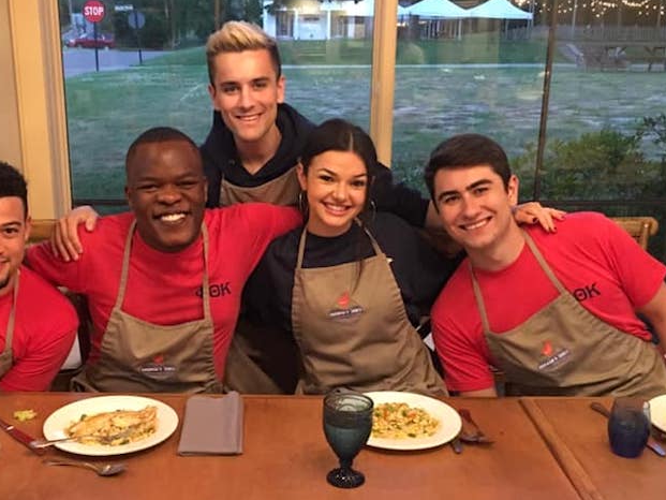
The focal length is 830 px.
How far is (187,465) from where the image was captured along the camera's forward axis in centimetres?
155

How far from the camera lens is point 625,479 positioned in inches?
61.2

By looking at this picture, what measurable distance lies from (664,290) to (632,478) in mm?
728

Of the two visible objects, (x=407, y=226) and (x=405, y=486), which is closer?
(x=405, y=486)

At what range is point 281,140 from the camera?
8.13ft

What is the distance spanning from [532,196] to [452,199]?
1.73 m

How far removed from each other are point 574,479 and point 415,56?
2.21 m

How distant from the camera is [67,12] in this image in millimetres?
3255

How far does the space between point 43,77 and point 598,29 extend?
2.24 m

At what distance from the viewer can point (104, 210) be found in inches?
140

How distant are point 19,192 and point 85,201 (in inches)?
66.2

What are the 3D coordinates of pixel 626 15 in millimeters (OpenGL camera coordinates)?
(1207, 965, -3499)

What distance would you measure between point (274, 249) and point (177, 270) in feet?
0.88

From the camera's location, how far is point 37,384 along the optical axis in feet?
6.39

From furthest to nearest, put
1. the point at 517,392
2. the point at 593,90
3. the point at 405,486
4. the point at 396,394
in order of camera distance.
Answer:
the point at 593,90, the point at 517,392, the point at 396,394, the point at 405,486

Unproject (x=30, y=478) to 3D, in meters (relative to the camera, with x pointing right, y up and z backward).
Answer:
(-0.55, -0.42, -1.48)

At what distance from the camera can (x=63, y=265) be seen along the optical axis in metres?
2.07

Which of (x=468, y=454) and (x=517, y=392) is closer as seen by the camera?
(x=468, y=454)

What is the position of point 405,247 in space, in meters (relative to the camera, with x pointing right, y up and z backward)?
(0.20, 0.01, -2.25)

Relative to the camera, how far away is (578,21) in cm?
345

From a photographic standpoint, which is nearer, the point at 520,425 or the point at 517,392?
the point at 520,425

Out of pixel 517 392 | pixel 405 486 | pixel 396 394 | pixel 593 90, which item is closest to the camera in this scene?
pixel 405 486

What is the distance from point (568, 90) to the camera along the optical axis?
3544 mm
